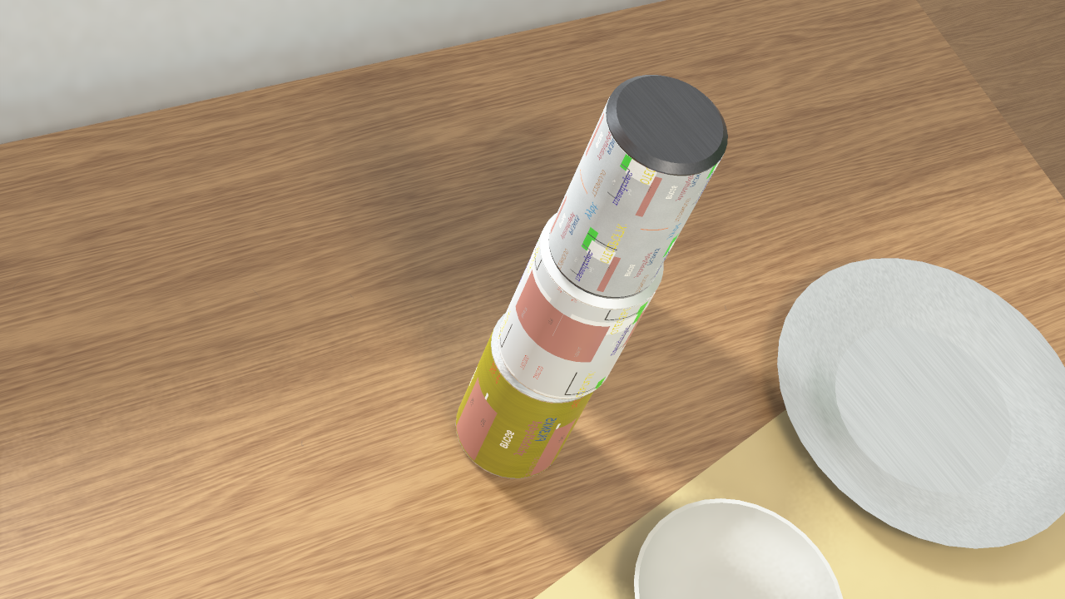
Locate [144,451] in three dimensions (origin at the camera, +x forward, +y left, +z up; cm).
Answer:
(107.4, 24.5, -9.6)

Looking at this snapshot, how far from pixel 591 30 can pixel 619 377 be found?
330 millimetres

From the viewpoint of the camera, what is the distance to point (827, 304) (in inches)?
49.68

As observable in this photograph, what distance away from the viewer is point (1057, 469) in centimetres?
123.1

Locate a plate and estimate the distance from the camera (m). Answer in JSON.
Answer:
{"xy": [928, 402], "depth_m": 1.250}

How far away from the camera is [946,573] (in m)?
1.175

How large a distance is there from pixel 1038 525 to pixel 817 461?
0.546 feet

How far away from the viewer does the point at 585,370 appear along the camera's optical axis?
3.323ft

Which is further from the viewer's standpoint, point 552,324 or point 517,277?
point 517,277

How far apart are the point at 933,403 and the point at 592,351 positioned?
0.368 metres

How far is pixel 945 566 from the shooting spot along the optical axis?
117.8 cm

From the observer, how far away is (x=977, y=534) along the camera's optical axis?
1178 millimetres

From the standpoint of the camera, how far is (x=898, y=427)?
1.230 meters

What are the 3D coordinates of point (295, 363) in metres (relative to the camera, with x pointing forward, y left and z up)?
(1.137, 0.158, -0.043)

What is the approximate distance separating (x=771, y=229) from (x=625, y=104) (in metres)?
0.464

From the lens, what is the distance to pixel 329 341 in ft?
3.786

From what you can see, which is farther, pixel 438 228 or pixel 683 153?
pixel 438 228

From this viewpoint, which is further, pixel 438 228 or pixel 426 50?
pixel 426 50
